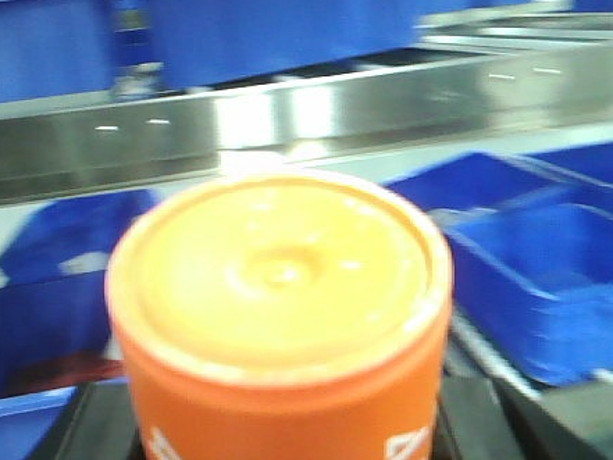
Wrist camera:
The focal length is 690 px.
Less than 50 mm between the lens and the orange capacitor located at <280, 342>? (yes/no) No
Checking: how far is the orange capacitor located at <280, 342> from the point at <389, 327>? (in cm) 1.3 cm
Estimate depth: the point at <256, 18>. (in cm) 103.9 cm
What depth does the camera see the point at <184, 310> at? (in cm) 8.2 cm
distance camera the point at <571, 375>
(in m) 1.167 m
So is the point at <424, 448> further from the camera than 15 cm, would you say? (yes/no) No
